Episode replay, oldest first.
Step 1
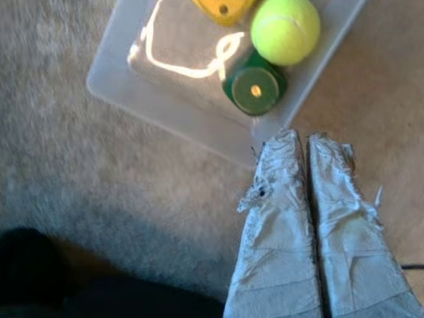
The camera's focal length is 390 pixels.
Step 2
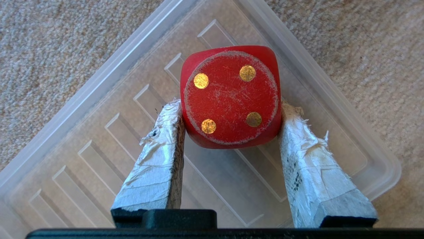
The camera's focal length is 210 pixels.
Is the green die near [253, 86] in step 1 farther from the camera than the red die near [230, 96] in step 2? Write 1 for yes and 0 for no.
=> 1
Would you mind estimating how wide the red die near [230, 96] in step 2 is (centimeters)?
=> about 5.3 cm
